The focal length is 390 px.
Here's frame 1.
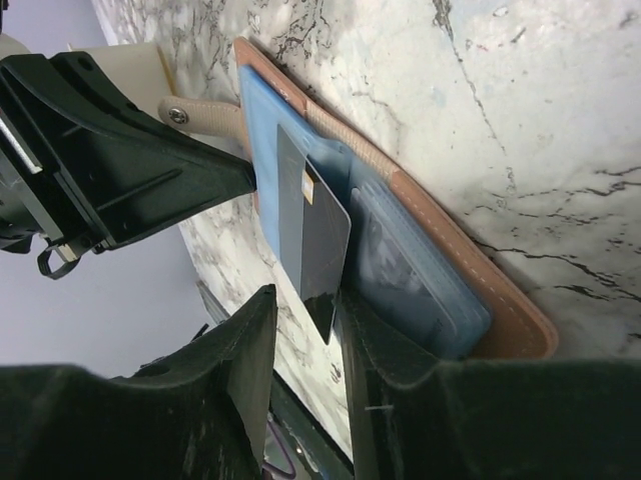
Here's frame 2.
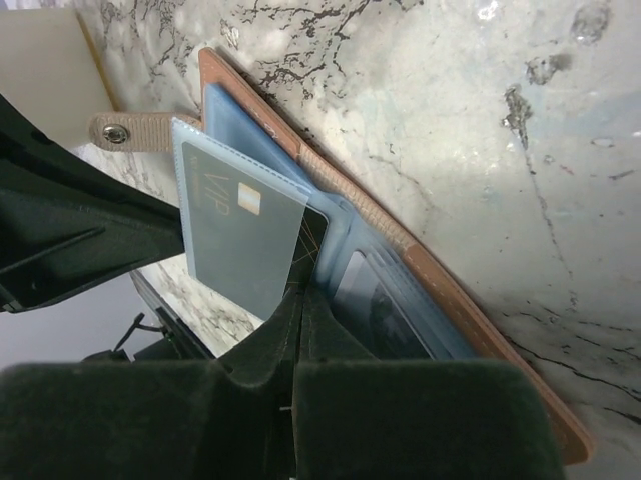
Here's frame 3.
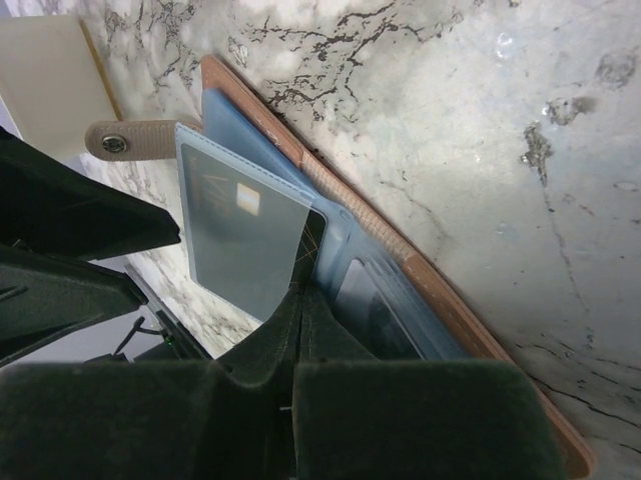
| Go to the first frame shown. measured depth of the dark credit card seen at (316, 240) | 14.9 centimeters |
